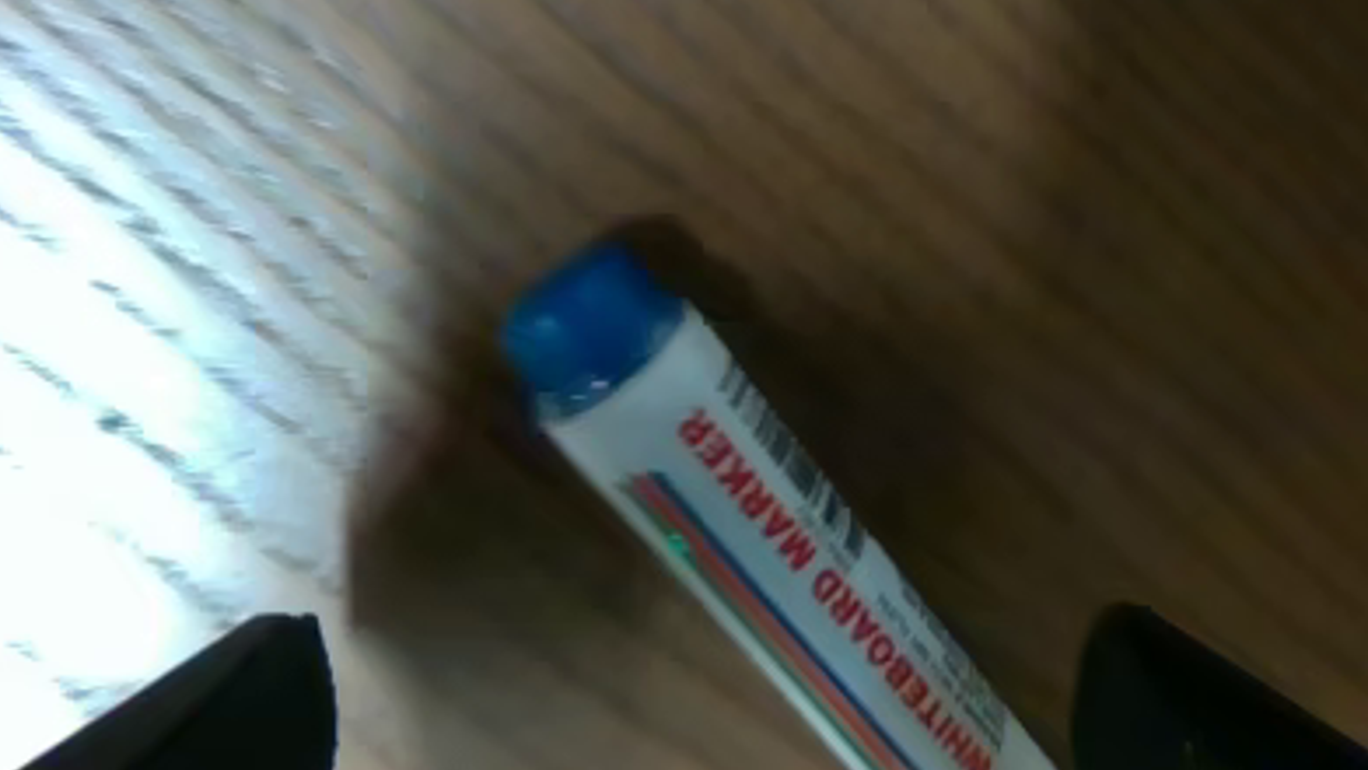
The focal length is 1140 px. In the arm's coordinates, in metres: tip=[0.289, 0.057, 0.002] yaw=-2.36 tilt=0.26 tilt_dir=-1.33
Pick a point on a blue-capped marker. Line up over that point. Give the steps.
Blue-capped marker: at (659, 421)
Where the gripper would land: (669, 606)
Offset right in the image ≈ -0.002 m
Offset up in the image ≈ 0.025 m
Image right, in the arm's axes = (cos(yaw), sin(yaw)) = (cos(-2.36), sin(-2.36)) = (-0.710, -0.704)
Image up, in the arm's axes = (-sin(yaw), cos(yaw)) = (0.704, -0.710)
Move = offset right × image right + offset up × image up = -0.002 × (-0.710, -0.704) + 0.025 × (0.704, -0.710) = (0.019, -0.016) m
New position = tip + move = (0.289, 0.057) + (0.019, -0.016) = (0.308, 0.041) m
Distance to move = √(0.019² + (-0.016)²) = 0.025 m
Lined up before moving (within 0.02 m)? 0.025 ≥ 0.02, so no
